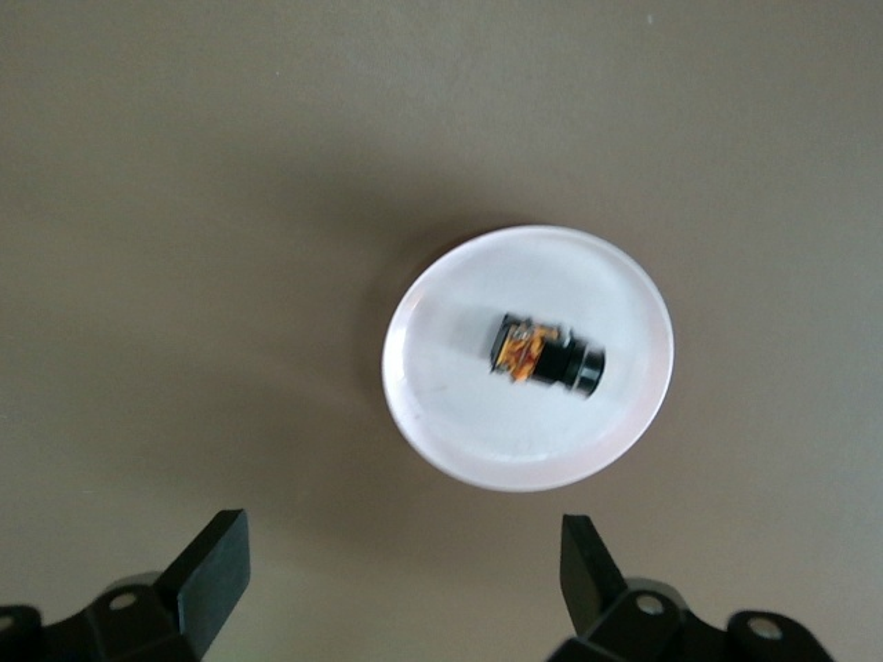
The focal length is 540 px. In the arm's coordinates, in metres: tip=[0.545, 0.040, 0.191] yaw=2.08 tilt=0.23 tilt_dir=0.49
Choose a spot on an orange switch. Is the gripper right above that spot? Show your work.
Orange switch: pixel (545, 353)
Going straight down, the gripper lands at: (425, 325)
Error right in the image ≈ 0.073 m
Error up in the image ≈ -0.011 m
Image right, in the arm's axes = (cos(yaw), sin(yaw)) = (cos(2.08), sin(2.08)) = (-0.487, 0.873)
Image up, in the arm's axes = (-sin(yaw), cos(yaw)) = (-0.873, -0.487)
Move = error right * image right + error up * image up = 0.073 * (-0.487, 0.873) + (-0.011) * (-0.873, -0.487) = (-0.026, 0.069) m
Goal = tip + move = (0.545, 0.040) + (-0.026, 0.069) = (0.519, 0.109) m
Length of the move = sqrt((-0.026)^2 + 0.069^2) = 0.074 m
Lined up (within 0.02 m)? 0.074 >= 0.02, so no
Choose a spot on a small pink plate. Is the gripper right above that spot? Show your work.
Small pink plate: pixel (462, 422)
Going straight down, the gripper lands at: (425, 325)
Error right in the image ≈ 0.024 m
Error up in the image ≈ -0.073 m
Image right, in the arm's axes = (cos(yaw), sin(yaw)) = (cos(2.08), sin(2.08)) = (-0.487, 0.873)
Image up, in the arm's axes = (-sin(yaw), cos(yaw)) = (-0.873, -0.487)
Move = error right * image right + error up * image up = 0.024 * (-0.487, 0.873) + (-0.073) * (-0.873, -0.487) = (0.052, 0.057) m
Goal = tip + move = (0.545, 0.040) + (0.052, 0.057) = (0.597, 0.097) m
Length of the move = sqrt(0.052^2 + 0.057^2) = 0.077 m
Lined up (within 0.02 m)? 0.077 >= 0.02, so no
